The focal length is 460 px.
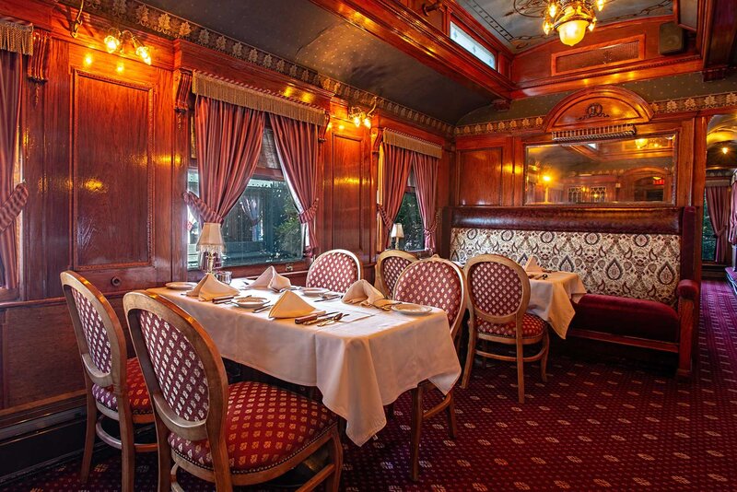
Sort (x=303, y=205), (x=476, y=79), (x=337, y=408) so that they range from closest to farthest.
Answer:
1. (x=337, y=408)
2. (x=303, y=205)
3. (x=476, y=79)

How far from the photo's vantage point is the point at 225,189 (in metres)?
3.76

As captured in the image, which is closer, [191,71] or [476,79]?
[191,71]

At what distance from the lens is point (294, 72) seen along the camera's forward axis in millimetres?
4328

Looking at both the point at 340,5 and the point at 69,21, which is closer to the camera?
the point at 69,21

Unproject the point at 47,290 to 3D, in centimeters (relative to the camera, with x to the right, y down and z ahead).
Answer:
(-196, 27, 281)

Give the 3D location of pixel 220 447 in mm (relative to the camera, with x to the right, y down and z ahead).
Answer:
(-494, 672, 1534)

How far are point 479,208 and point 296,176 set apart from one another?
121 inches

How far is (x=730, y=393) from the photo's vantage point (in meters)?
3.72

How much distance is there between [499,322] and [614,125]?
333 cm

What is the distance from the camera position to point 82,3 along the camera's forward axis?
272 cm

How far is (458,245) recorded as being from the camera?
21.6ft

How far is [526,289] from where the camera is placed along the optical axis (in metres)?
3.44

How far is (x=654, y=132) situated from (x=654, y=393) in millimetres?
3085

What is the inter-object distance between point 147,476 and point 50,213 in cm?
166

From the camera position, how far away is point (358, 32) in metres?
4.15

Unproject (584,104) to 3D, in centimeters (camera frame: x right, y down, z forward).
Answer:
(267, -175, 569)

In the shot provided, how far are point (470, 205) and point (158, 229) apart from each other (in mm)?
4470

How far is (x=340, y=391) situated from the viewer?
1.90m

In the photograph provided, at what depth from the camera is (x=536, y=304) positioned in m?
4.07

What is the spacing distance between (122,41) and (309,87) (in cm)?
177

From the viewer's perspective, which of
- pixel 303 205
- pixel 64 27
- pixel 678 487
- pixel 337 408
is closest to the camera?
pixel 337 408

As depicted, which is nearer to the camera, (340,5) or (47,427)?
(47,427)
